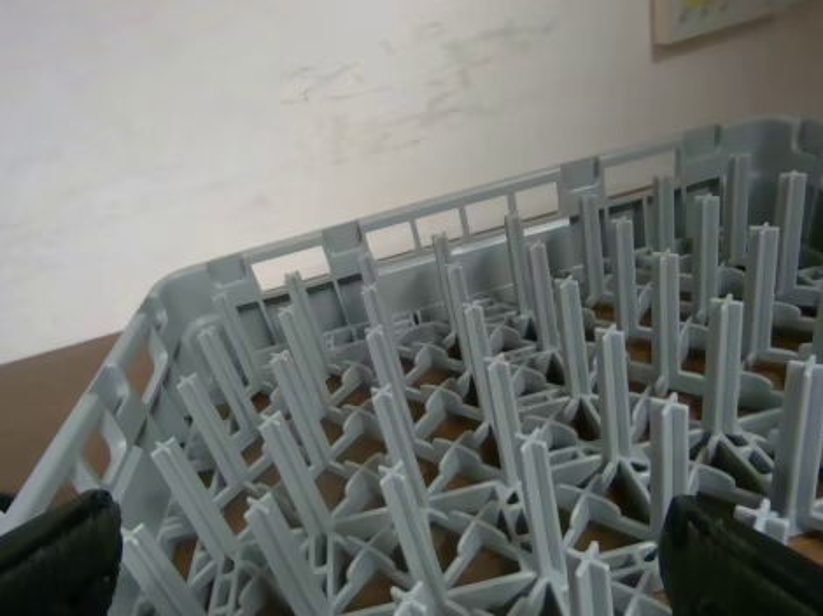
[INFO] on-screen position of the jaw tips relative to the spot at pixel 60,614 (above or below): above
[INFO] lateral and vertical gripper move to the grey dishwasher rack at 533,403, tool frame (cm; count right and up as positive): 8.8, -12.4
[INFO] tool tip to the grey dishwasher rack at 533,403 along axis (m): 0.224
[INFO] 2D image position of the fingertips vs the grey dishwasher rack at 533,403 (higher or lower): lower
